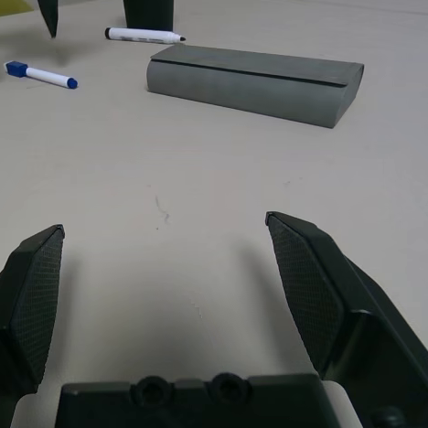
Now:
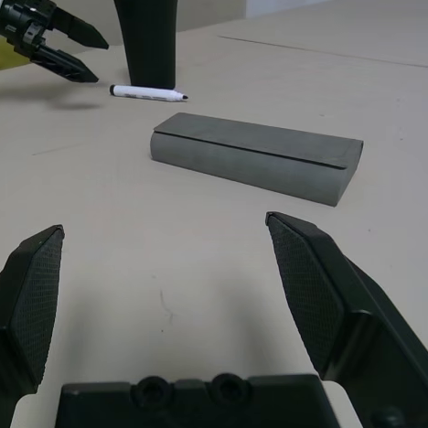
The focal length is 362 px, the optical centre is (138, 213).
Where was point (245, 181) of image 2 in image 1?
[242, 108]
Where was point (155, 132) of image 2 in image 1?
[152, 60]
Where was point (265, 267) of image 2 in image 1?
[261, 180]
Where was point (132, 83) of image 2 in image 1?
[128, 26]
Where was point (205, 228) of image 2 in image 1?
[200, 148]
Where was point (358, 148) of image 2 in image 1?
[359, 70]
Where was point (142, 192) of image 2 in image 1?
[137, 118]
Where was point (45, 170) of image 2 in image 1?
[37, 100]
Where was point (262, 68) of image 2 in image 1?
[261, 16]
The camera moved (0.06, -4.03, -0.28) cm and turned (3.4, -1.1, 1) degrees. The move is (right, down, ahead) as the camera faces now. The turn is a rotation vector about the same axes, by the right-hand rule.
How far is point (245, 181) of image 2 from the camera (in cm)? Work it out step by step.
Same point in image 1: (242, 108)
Lens distortion: small
Corrected for the turn = (242, 108) rotated by (-3.4, 1.1, -1) degrees = (246, 129)
Parallax in y = 129 - 181 = -52 px
Pixels from centre = 129 - 213 = -84 px
Depth = (focal length × move down - pixels from centre × move ahead) / parallax = (362 × (-4.03) - (-84) × (-0.28)) / (-52) = (-1458.86 - 23.52) / (-52) = -1482.38 / (-52) = 28.5 cm
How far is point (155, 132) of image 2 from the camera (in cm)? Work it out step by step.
Same point in image 1: (152, 60)
Lens distortion: small
Corrected for the turn = (152, 60) rotated by (-3.4, 1.1, -1) degrees = (156, 84)
Parallax in y = 84 - 132 = -48 px
Pixels from centre = 84 - 213 = -129 px
Depth = (focal length × move down - pixels from centre × move ahead) / parallax = (362 × (-4.03) - (-129) × (-0.28)) / (-48) = (-1458.86 - 36.12) / (-48) = -1494.98 / (-48) = 31.1 cm
